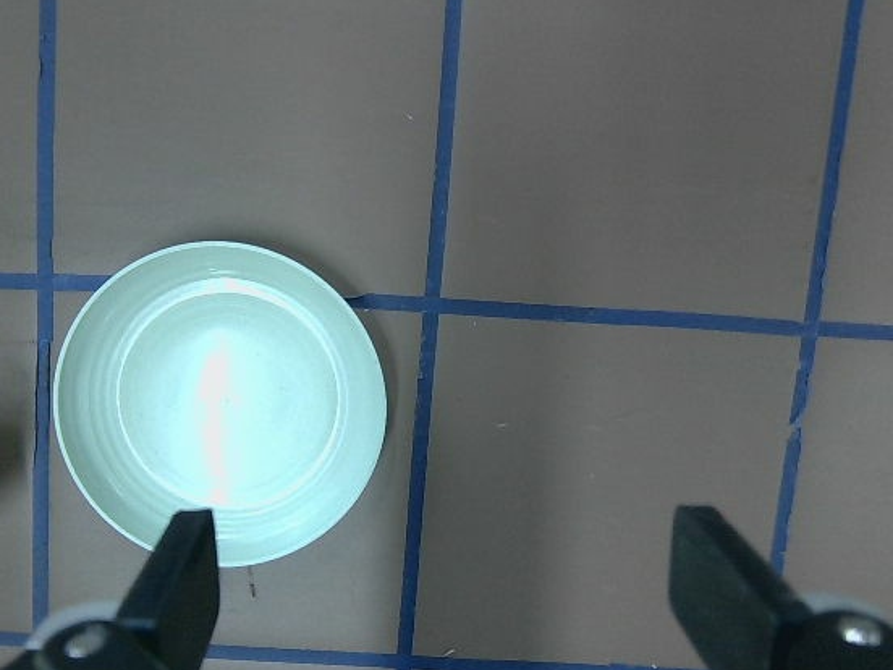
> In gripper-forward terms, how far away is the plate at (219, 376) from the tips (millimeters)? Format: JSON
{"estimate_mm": 305}
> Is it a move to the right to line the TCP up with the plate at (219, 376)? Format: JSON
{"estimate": false}
